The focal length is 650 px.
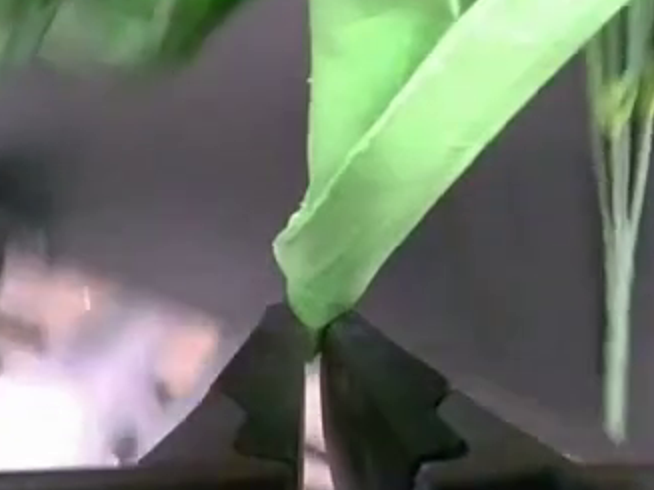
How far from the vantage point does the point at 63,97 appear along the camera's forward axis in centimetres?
20.8

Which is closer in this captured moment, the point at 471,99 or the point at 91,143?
the point at 471,99

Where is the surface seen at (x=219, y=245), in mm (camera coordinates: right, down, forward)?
(-39, 0, 230)

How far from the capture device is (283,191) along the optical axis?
0.669 feet

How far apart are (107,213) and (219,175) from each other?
0.190 feet

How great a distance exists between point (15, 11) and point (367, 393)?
0.08 m

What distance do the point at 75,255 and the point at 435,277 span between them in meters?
0.15

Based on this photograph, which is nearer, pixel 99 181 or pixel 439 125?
pixel 439 125

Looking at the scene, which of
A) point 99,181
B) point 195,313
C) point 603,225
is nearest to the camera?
point 603,225

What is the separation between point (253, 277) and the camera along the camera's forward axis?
0.23 metres

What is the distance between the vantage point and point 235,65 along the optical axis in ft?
0.59

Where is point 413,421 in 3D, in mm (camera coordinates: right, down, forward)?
(9, 18, 68)

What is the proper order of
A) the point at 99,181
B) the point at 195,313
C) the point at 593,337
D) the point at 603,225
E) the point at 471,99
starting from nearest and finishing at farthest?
the point at 471,99, the point at 603,225, the point at 593,337, the point at 99,181, the point at 195,313

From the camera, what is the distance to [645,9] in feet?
0.46

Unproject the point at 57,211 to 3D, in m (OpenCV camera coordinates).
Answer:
(-0.107, -0.014, 0.248)

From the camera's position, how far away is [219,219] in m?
0.22

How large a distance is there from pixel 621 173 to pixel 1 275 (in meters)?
0.23

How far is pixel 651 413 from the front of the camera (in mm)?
213

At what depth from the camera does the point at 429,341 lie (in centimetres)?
22.5

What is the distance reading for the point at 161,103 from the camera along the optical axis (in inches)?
7.75

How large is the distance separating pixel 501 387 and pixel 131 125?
15.1 centimetres

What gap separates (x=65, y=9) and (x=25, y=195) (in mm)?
163

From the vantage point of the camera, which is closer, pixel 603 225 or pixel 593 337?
pixel 603 225
